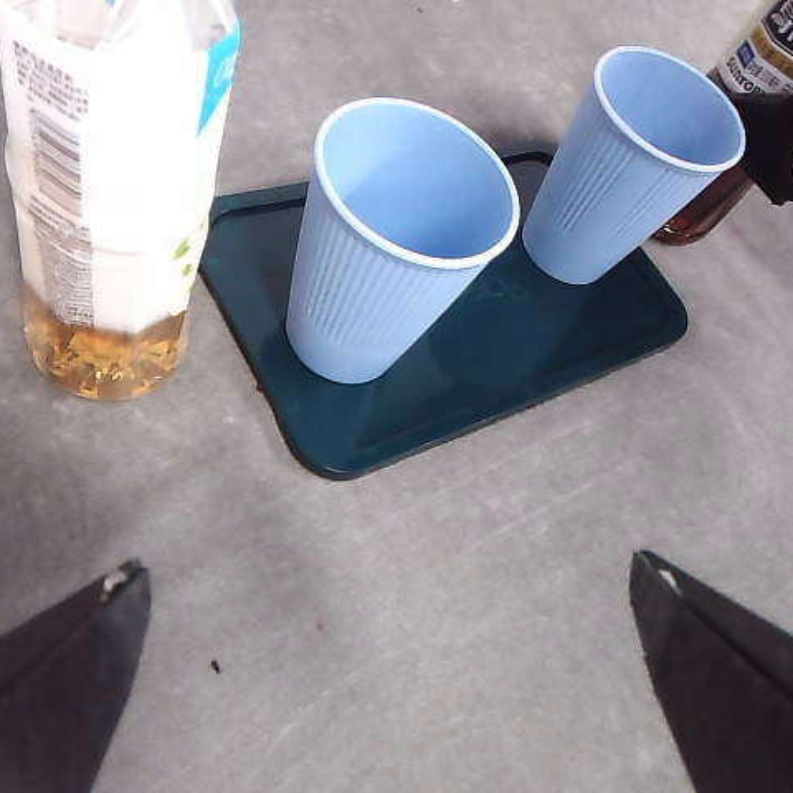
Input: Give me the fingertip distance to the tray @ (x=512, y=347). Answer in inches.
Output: 11.9
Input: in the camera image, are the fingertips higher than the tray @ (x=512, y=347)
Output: no
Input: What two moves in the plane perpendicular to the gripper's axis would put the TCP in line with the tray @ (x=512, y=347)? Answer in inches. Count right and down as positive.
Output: (2.6, 1.9)
